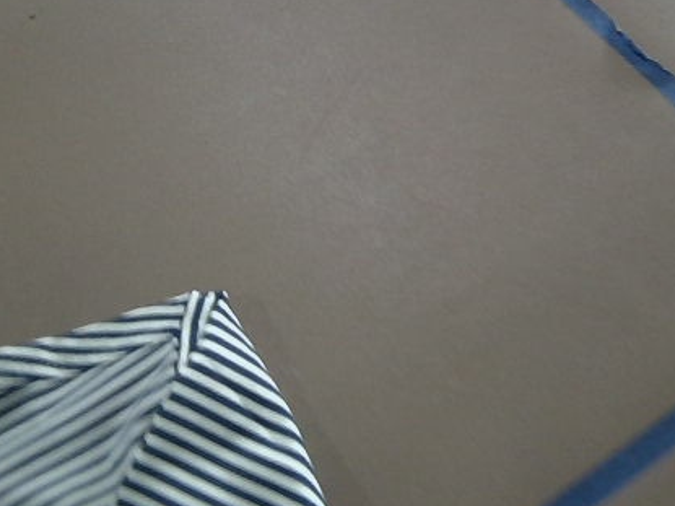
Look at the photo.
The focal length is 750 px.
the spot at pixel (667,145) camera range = 29.9 centimetres
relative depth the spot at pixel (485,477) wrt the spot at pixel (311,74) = -8.4 centimetres
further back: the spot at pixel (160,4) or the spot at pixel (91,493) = The spot at pixel (160,4)
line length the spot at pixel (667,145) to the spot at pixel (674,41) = 5.4 centimetres
